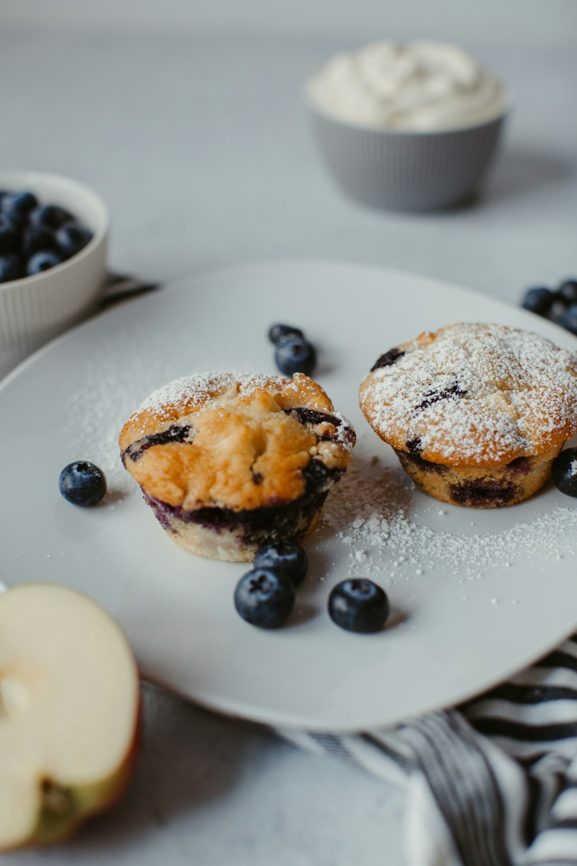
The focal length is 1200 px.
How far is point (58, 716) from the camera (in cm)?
32.0
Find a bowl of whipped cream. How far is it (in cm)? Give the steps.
Pixel: (407, 123)
Endpoints: (308, 109), (500, 135)
Size in pixels = sqrt((500 - 308)^2 + (135 - 109)^2) = 194 px
Real size ≈ 8.8 cm
Distance = focal length * real size / size in pixels = 1200 * 8.8 / 194 = 54.4 cm
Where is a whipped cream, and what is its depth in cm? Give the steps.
Pixel: (407, 88)
Endpoints: (308, 83), (504, 92)
Size in pixels = sqrt((504 - 308)^2 + (92 - 83)^2) = 196 px
Real size ≈ 8.8 cm
Distance = focal length * real size / size in pixels = 1200 * 8.8 / 196 = 53.9 cm
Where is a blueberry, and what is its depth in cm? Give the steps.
Pixel: (358, 605)
Endpoints: (329, 597), (388, 613)
Size in pixels = sqrt((388 - 329)^2 + (613 - 597)^2) = 61 px
Real size ≈ 1.8 cm
Distance = focal length * real size / size in pixels = 1200 * 1.8 / 61 = 35.4 cm
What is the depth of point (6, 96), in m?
0.705
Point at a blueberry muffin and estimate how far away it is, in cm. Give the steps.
Pixel: (237, 459)
Endpoints: (126, 467), (351, 448)
Size in pixels = sqrt((351 - 126)^2 + (467 - 448)^2) = 226 px
Real size ≈ 7.0 cm
Distance = focal length * real size / size in pixels = 1200 * 7.0 / 226 = 37.2 cm
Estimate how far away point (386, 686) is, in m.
0.341
